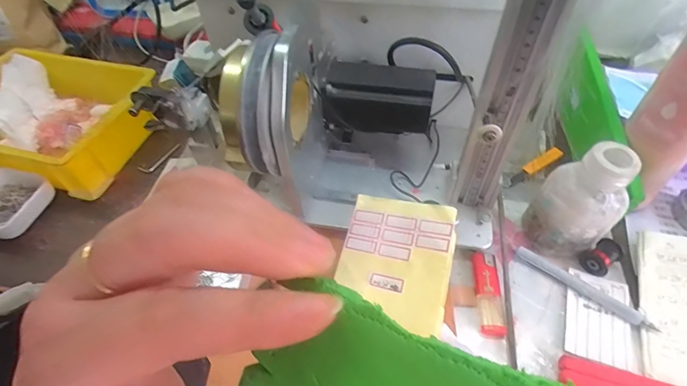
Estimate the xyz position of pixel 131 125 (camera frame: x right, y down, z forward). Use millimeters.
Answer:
(-229, -73, 422)

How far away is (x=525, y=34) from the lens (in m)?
0.273

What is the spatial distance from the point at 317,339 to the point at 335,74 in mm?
389

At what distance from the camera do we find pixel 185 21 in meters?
0.665

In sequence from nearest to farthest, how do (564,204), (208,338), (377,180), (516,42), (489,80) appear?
(208,338) → (516,42) → (489,80) → (564,204) → (377,180)

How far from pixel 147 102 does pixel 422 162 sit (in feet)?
1.063

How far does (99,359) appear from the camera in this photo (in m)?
0.104

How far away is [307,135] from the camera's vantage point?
0.391 metres

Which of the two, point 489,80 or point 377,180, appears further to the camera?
point 377,180

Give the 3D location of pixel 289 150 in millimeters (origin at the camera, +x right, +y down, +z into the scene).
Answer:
(-47, -37, 345)

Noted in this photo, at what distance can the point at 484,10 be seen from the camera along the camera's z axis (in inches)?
14.53

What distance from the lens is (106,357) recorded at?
4.08 inches

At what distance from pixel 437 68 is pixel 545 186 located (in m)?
0.165

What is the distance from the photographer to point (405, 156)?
504 millimetres

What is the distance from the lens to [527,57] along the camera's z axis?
0.287 metres

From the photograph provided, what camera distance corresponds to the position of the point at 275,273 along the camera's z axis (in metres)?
0.108

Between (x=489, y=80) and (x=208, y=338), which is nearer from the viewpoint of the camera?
(x=208, y=338)

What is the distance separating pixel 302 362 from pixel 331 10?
36.4 centimetres

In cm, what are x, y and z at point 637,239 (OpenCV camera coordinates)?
(30.4, 4.8, 40.4)

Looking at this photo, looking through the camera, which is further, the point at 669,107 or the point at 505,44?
the point at 669,107

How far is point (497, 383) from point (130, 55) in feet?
2.531

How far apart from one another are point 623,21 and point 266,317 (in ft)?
2.492

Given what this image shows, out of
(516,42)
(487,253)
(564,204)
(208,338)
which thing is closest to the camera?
(208,338)
